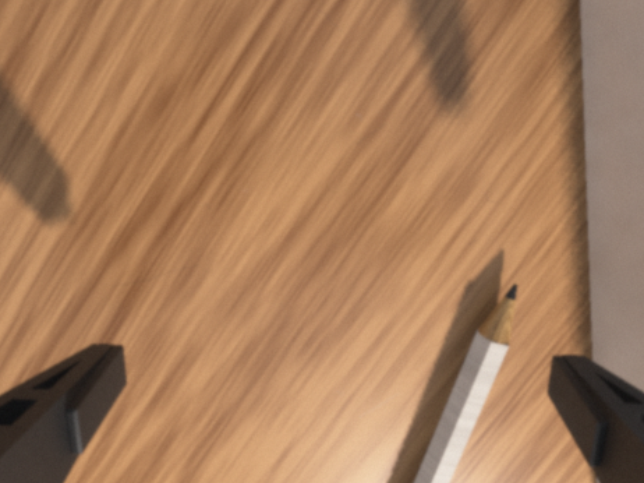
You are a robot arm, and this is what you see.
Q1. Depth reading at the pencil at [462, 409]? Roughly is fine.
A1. 163 millimeters.

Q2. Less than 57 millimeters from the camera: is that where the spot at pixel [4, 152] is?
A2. No.

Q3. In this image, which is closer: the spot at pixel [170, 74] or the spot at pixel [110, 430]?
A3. The spot at pixel [170, 74].

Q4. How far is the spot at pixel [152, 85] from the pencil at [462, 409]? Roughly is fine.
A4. 112 millimeters.

